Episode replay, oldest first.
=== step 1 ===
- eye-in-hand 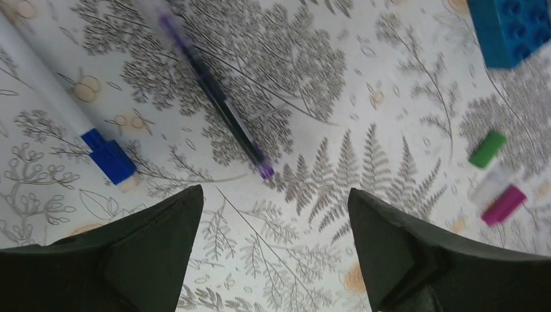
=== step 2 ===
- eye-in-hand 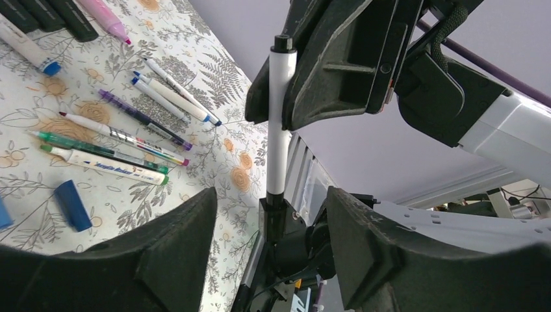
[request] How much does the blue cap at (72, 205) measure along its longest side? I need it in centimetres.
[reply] 4 cm.
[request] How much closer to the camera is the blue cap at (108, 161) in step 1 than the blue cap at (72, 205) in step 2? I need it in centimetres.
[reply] 6 cm.
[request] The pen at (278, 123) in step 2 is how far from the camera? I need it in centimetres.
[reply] 11 cm.
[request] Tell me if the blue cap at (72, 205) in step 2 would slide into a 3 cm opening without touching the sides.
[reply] Yes.
